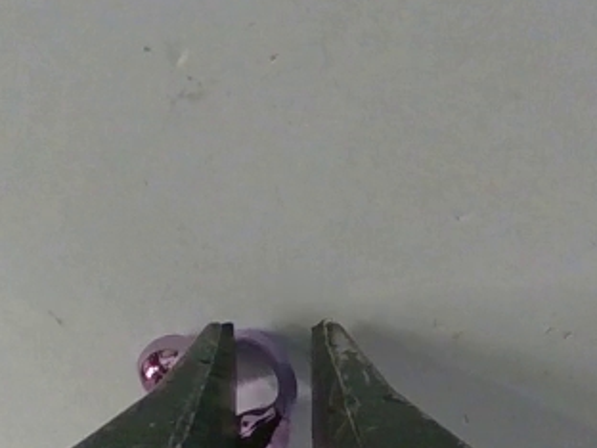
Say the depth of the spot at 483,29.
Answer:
around 12.8 centimeters
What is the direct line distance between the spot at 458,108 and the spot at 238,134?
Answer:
around 3.7 centimeters
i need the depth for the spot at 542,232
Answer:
around 13.6 centimeters
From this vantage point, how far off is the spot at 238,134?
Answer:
around 14.2 centimeters
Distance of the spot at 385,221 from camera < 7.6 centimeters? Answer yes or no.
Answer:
no
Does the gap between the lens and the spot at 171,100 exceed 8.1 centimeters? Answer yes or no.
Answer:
yes
